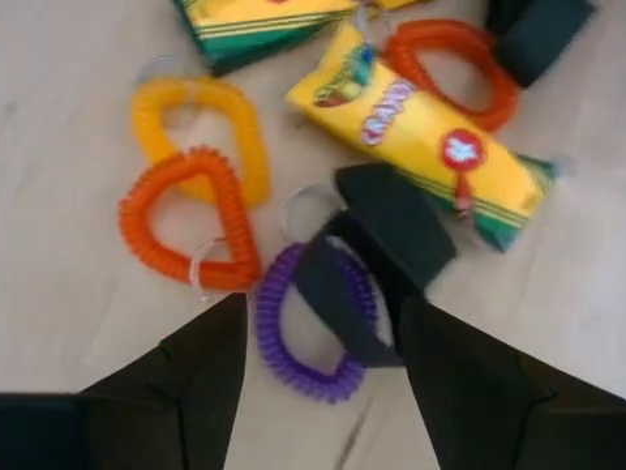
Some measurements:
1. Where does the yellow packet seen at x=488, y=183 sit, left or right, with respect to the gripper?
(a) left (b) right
b
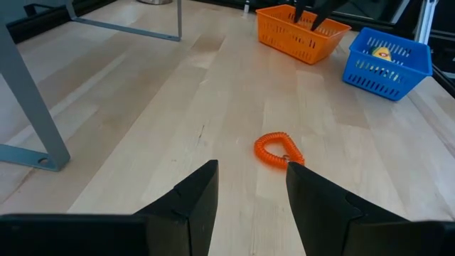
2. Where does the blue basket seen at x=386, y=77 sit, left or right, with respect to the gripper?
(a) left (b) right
b
